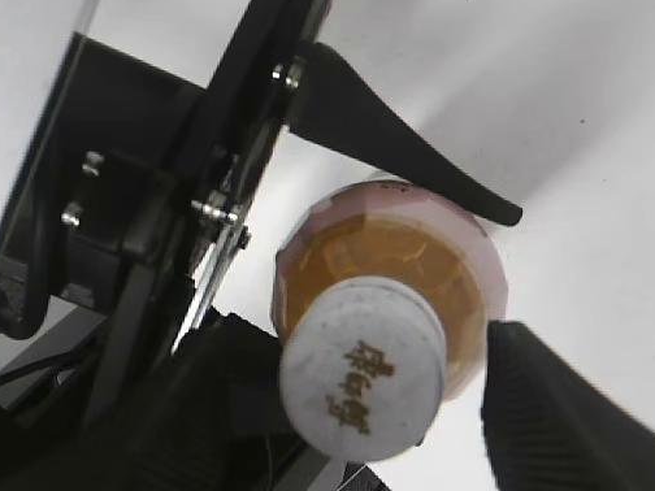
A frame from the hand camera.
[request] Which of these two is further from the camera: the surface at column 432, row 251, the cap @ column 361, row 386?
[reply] the surface at column 432, row 251
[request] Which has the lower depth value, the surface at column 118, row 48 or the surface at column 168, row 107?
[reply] the surface at column 168, row 107
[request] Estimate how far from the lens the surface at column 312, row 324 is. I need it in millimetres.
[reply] 114 millimeters
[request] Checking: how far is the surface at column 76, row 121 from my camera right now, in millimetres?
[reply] 151 millimeters
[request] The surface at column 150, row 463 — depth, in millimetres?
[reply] 80 millimeters
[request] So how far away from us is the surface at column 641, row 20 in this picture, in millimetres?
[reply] 294 millimeters
